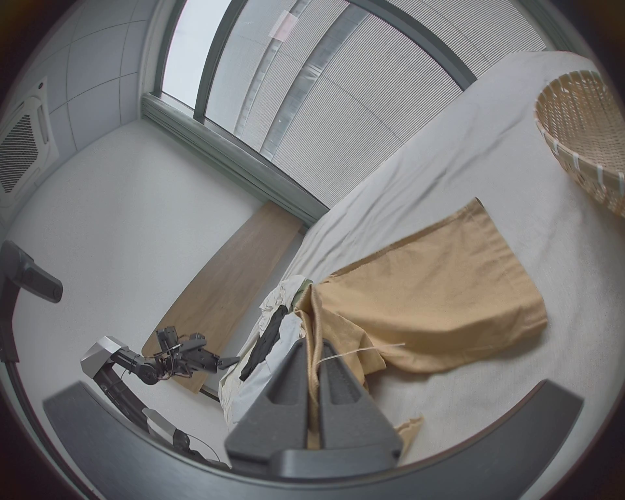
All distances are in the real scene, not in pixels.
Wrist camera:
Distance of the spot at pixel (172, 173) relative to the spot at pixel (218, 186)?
Around 0.46m, point to point.
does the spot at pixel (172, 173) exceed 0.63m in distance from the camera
Yes.
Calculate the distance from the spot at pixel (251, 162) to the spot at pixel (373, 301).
approx 1.40m
